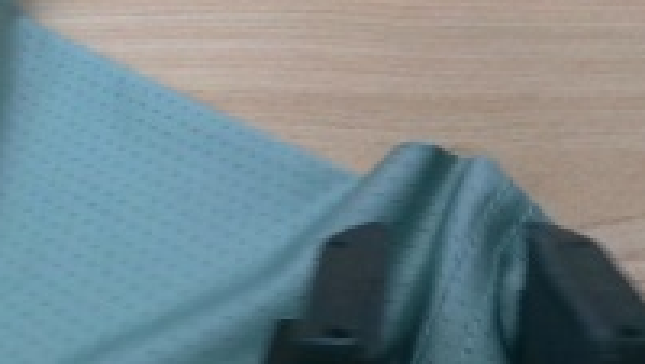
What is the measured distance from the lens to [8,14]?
15.9cm

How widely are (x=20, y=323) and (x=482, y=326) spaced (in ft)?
0.255

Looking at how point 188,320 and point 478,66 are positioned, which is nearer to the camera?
point 188,320

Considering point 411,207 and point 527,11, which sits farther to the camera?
point 527,11

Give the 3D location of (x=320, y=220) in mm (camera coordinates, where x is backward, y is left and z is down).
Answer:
(-119, 0, 7)

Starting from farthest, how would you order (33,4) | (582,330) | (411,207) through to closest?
(33,4) > (411,207) > (582,330)

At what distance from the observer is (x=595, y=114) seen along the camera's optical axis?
130 millimetres

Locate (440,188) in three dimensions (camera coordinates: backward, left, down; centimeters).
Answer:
(-11.2, -1.9, 0.1)

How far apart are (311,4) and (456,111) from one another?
4.1 cm

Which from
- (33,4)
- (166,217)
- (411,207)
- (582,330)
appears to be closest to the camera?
(582,330)

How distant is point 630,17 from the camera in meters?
0.142

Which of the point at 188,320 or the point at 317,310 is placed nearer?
the point at 317,310

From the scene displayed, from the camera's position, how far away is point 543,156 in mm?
127

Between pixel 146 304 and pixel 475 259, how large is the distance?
0.189 ft

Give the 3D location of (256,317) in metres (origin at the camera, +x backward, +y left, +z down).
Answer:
(-0.101, 0.009, 0.020)

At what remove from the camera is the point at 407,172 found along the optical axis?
0.104m

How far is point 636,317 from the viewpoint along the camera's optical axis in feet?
0.223

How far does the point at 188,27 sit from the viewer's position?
0.153m

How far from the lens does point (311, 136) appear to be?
0.443ft

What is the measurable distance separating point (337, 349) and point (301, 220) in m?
0.056

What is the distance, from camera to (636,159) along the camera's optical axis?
0.124m

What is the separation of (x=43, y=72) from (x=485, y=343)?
0.355ft
